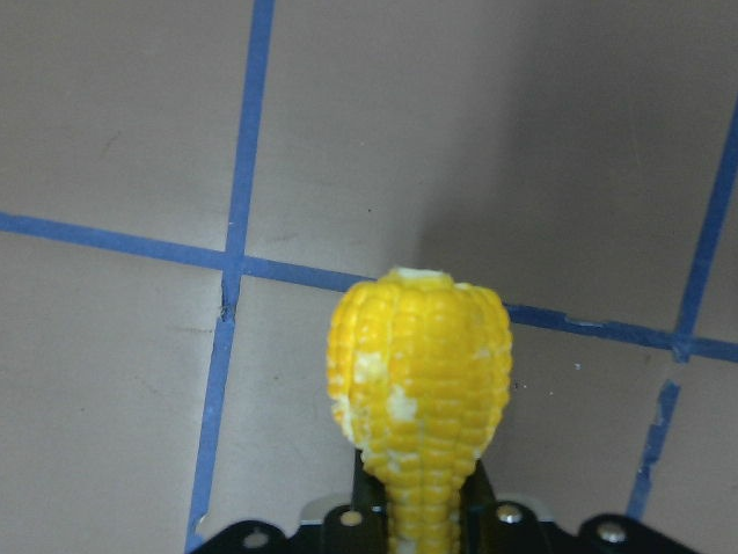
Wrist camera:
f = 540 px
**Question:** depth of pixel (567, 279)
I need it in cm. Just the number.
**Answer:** 27.5

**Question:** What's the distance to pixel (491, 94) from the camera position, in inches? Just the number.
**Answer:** 10.3

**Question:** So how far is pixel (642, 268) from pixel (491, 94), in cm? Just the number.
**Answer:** 11.6

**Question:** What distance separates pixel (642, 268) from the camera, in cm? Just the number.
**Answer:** 27.3

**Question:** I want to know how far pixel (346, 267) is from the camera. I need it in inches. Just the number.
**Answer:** 11.0

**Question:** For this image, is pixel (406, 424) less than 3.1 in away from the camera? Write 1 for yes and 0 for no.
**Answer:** 0

